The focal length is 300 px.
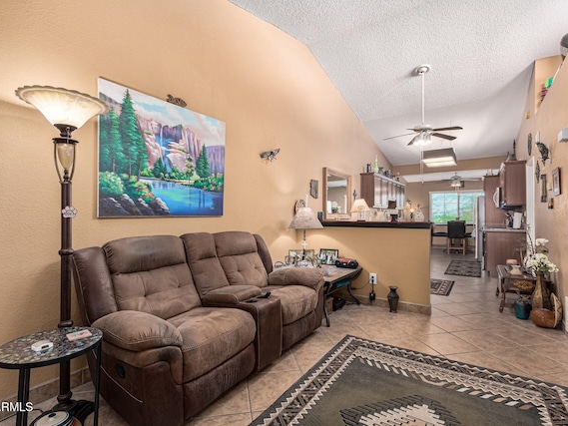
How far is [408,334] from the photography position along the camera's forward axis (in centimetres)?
302

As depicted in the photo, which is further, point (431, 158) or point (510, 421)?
point (431, 158)

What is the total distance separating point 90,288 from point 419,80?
5.37m

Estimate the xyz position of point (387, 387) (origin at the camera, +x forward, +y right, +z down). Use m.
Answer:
(2.06, 0.71, 1.20)

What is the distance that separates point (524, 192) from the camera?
533 centimetres

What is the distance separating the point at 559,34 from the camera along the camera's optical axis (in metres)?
3.89

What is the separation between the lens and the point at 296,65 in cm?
448

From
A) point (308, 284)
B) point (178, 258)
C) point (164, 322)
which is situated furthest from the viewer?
point (308, 284)

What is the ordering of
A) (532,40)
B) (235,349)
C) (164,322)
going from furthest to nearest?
1. (532,40)
2. (235,349)
3. (164,322)

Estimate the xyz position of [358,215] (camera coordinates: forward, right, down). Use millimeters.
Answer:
(5199, 1291, 53)

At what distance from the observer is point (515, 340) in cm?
290

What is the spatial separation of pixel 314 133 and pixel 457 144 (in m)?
4.83

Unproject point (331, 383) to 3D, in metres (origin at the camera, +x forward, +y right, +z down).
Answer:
(2.11, 0.34, 1.20)

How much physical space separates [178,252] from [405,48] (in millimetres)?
4134

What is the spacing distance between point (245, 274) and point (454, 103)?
17.0ft

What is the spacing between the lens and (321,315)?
3.10m

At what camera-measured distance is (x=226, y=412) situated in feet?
5.97

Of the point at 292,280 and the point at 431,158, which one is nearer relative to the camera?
the point at 292,280

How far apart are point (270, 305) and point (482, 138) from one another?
7457mm

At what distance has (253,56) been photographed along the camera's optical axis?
3685mm

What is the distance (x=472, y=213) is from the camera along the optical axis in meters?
10.7

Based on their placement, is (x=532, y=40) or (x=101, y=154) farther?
(x=532, y=40)

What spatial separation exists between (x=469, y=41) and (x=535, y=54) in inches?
42.3
